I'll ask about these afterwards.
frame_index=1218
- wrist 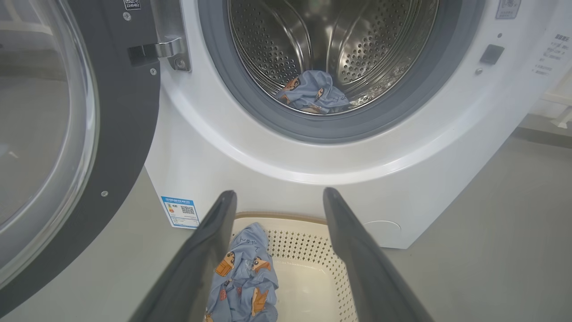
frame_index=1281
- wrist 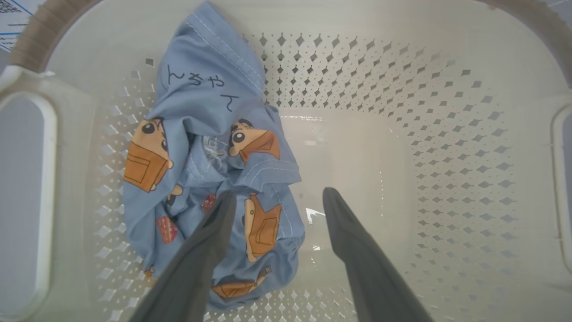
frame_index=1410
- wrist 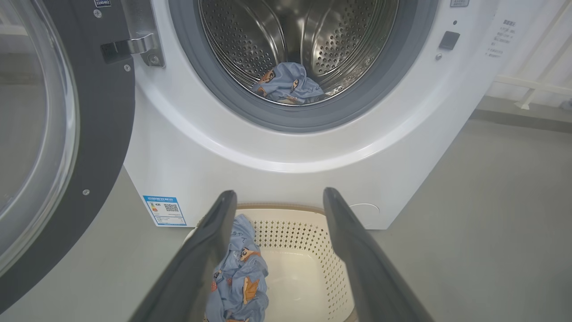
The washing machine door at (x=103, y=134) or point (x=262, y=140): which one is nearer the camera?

washing machine door at (x=103, y=134)

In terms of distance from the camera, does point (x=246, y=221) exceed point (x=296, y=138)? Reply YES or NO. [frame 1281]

NO

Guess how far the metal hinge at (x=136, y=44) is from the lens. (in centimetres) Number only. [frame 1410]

22.1

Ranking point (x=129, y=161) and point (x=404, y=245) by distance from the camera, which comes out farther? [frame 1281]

point (x=404, y=245)

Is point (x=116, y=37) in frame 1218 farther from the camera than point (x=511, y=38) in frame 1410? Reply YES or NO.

NO

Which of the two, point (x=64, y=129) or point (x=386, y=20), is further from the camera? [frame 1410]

point (x=386, y=20)

